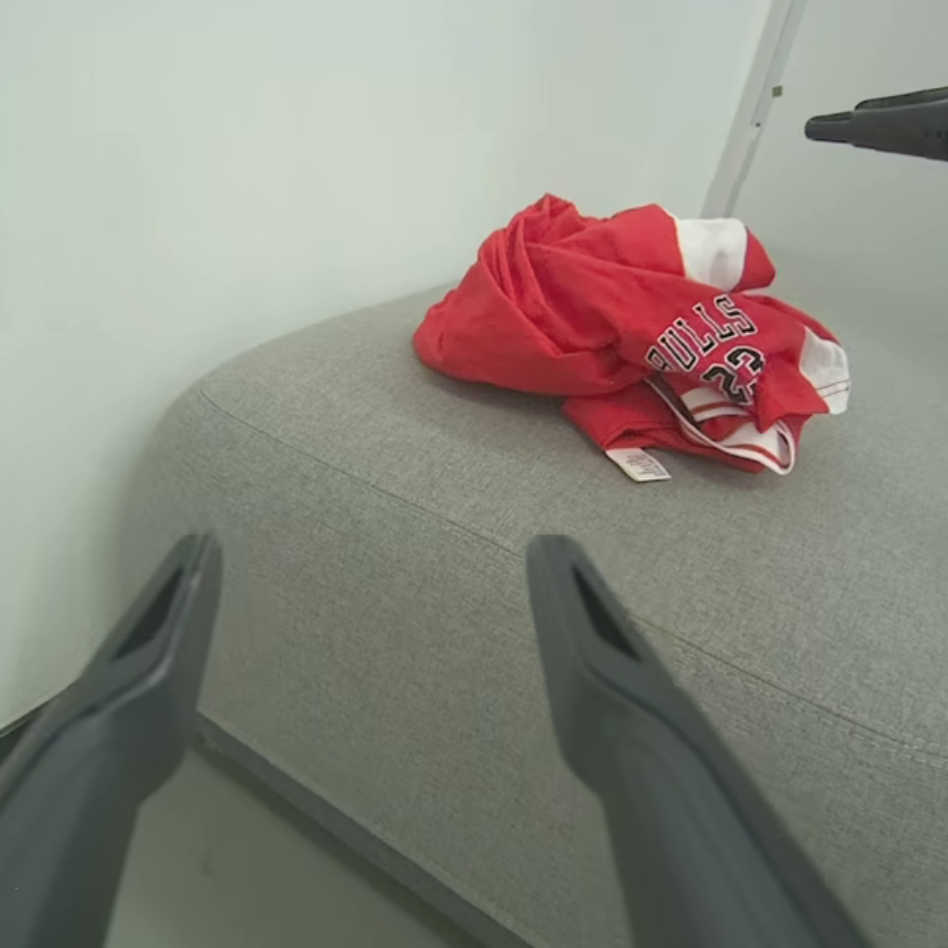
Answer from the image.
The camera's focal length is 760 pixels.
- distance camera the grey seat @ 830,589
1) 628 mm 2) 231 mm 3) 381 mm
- 3
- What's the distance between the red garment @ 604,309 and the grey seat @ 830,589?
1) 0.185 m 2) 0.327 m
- 1
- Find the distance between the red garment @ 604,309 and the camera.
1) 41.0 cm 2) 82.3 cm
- 1
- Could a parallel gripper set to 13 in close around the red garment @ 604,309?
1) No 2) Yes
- 2
